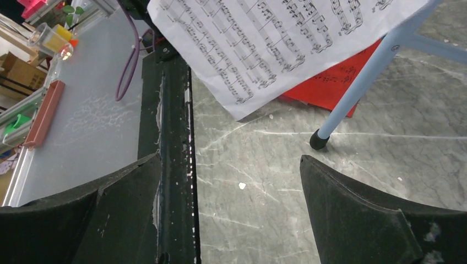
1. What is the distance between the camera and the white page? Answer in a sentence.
I'd estimate 29.2 cm.
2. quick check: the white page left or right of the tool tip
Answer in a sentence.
I'd say right.
